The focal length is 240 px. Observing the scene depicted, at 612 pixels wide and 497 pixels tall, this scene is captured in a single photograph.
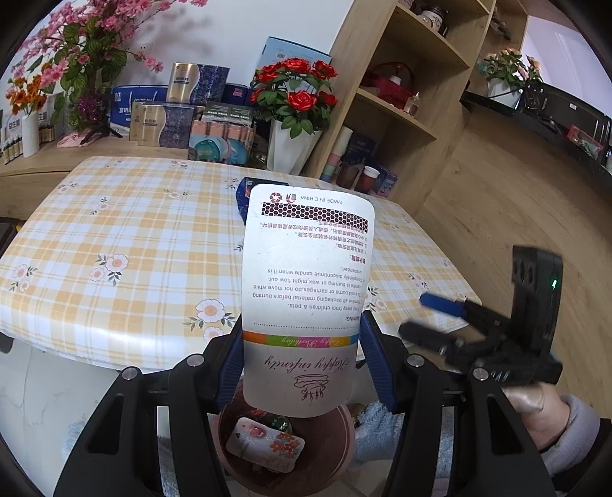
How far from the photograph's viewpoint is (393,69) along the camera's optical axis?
745mm

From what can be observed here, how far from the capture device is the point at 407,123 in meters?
0.833

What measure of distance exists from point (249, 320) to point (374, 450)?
0.514 meters

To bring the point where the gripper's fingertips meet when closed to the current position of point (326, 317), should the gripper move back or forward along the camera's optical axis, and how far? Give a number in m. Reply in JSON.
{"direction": "back", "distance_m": 0.032}

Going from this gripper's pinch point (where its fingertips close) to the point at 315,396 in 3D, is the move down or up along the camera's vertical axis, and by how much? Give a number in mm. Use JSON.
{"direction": "down", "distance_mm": 34}

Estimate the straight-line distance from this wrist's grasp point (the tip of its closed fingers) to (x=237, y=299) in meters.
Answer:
0.212

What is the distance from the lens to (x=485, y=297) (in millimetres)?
653

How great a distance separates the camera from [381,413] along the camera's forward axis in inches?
16.22

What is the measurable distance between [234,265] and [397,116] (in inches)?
32.96

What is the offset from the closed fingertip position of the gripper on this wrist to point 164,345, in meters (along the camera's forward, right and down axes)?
(0.099, -0.166, 0.073)

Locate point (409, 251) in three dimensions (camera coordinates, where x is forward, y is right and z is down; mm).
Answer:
(628, 302, -8)

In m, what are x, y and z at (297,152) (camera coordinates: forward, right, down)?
(0.719, -0.024, -0.332)

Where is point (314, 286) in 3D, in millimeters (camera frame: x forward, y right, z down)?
(99, 4, 14)

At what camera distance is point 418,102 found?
70.4 centimetres

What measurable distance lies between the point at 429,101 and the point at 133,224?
112.2 cm

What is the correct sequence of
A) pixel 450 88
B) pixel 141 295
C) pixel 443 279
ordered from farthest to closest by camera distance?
1. pixel 450 88
2. pixel 443 279
3. pixel 141 295

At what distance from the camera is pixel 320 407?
100mm

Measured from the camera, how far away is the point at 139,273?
281mm

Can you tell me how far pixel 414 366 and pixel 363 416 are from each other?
527 mm

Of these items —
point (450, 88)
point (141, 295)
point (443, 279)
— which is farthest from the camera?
point (450, 88)

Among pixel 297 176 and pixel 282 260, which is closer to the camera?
pixel 282 260

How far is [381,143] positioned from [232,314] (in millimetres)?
1115

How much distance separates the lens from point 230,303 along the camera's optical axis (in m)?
0.309

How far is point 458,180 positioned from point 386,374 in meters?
1.000

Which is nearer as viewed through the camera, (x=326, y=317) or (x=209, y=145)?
(x=326, y=317)

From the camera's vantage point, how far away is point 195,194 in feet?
1.572

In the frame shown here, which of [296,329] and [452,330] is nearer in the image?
[296,329]
